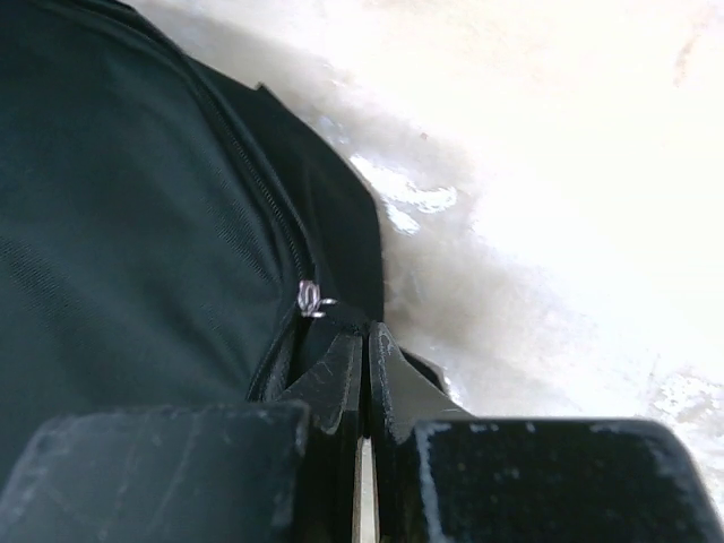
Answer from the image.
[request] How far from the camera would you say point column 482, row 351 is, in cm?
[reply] 25.1 centimeters
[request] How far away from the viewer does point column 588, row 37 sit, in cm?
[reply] 23.3 centimeters
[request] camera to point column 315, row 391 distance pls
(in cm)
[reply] 8.8 centimeters
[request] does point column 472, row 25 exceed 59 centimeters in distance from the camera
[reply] No
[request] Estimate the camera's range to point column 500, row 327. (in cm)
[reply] 24.8 centimeters
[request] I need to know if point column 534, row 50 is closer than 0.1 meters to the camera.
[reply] No
